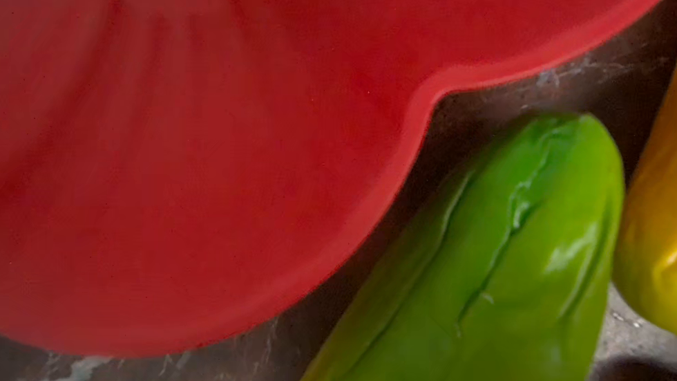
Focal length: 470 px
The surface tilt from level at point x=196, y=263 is 40°.
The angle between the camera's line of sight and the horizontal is 81°.
